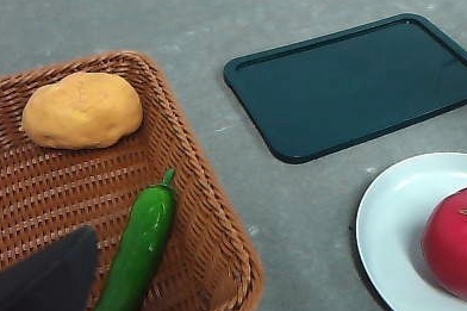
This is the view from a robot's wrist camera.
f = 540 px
1. Sideways distance, fingertips to the green pepper at pixel (134, 261), in meters?
Left by 0.114 m.
2. Sideways distance, fingertips to the tomato at pixel (465, 246), in meters?
Right by 0.111 m.
3. How far must the end effector move forward until its tips are level with the green pepper at pixel (134, 261), in meters?
0.206 m.
